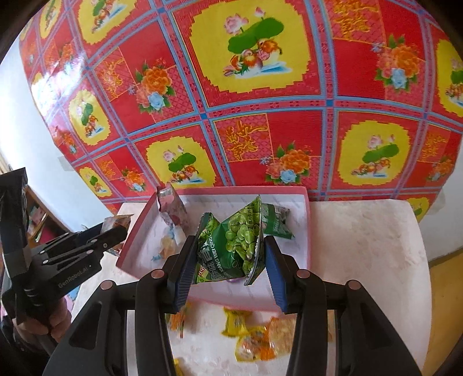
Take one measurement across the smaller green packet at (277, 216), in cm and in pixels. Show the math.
Physical size ≈ 4.1 cm
Edges: (277, 205), (278, 237)
Size in pixels = √((278 - 277)² + (237 - 205)²) = 32 px
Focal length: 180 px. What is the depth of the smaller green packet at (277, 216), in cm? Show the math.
Distance = focal length × physical size / size in pixels = 180 × 4.1 / 32 = 23.1 cm
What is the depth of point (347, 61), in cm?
11.1
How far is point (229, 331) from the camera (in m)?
0.144
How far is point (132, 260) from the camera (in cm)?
26.2
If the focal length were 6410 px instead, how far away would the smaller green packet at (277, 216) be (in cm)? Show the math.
Distance = focal length × physical size / size in pixels = 6410 × 4.1 / 32 = 821.3 cm
